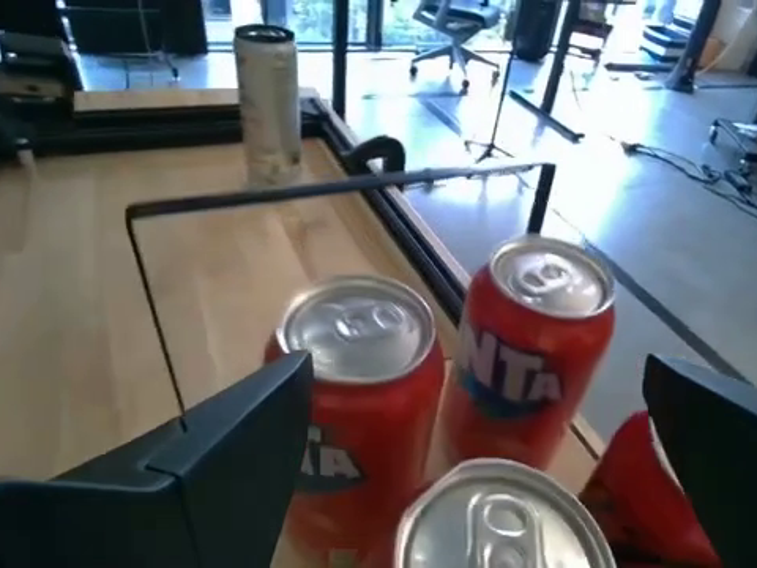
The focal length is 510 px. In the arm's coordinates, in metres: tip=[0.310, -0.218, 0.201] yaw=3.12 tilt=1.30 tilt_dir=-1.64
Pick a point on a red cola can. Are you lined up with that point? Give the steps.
Red cola can: at (634, 499)
Spot straight below the gripper: (458, 482)
Error right in the image ≈ 0.058 m
Error up in the image ≈ 0.009 m, after correcting for the viewing angle (in raw pixels, the point is below the landing spot)
Image right, in the arm's axes = (cos(yaw), sin(yaw)) = (cos(3.12), sin(3.12)) = (-1.000, 0.022)
Image up, in the arm's axes = (-sin(yaw), cos(yaw)) = (-0.022, -1.000)
Move = error right × image right + error up × image up = 0.058 × (-1.000, 0.022) + 0.009 × (-0.022, -1.000) = (-0.058, -0.008) m
New position = tip + move = (0.310, -0.218) + (-0.058, -0.008) = (0.252, -0.226) m
Distance to move = √((-0.058)² + (-0.008)²) = 0.059 m
Lined up (within 0.02 m)? 0.059 ≥ 0.02, so no
